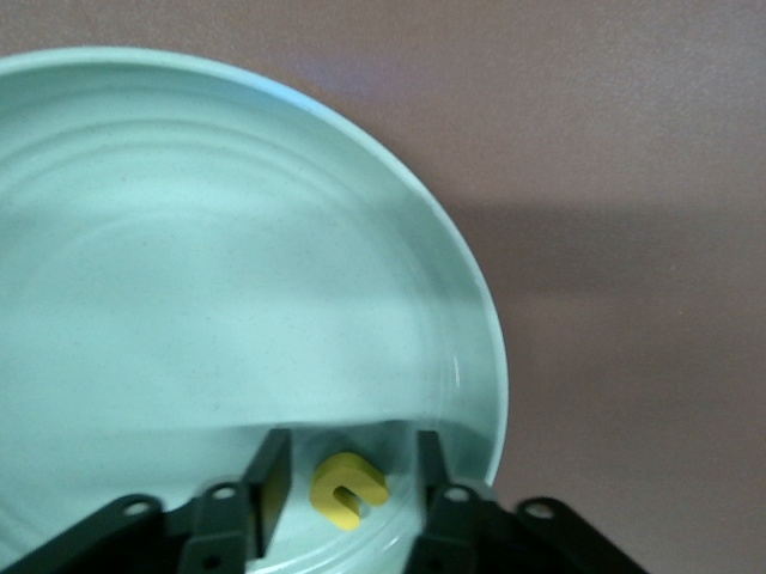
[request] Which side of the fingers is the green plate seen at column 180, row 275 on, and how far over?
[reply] 5.2 centimetres left
